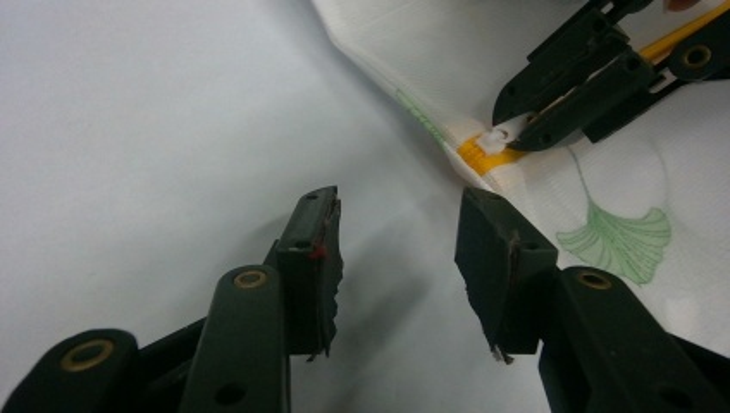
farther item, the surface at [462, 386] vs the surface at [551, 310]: The surface at [462, 386]
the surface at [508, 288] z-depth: 0.072 metres
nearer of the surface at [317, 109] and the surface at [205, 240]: The surface at [205, 240]
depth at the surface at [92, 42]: 0.147 metres
